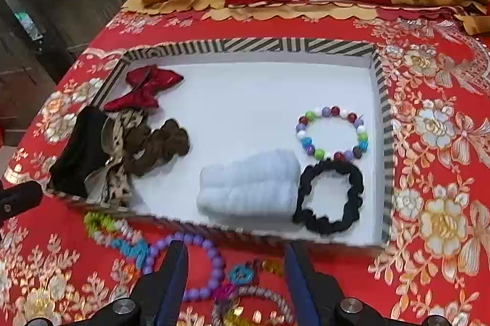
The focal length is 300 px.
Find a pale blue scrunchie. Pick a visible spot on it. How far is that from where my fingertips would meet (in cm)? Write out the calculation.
Where the fingertips would meet: pixel (234, 255), depth ≈ 12.9 cm
Pale blue scrunchie: pixel (248, 189), depth ≈ 22.3 cm
Forward = object depth − fingertip depth = 22.3 − 12.9 = 9.4 cm
Right of the fingertips ≈ 1.2 cm
Down from the fingertips ≈ -2.5 cm
Total distance = √(forward² + right² + down²) = √(9.4² + 1.2² + (-2.5)²) = 9.8 cm
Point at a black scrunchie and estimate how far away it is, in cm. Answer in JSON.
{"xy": [330, 199], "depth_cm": 24.1}
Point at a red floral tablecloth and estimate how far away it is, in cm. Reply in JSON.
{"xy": [470, 170], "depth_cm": 22.0}
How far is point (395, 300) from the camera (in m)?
0.187
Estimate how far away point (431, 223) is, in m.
0.208
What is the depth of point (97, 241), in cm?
26.7
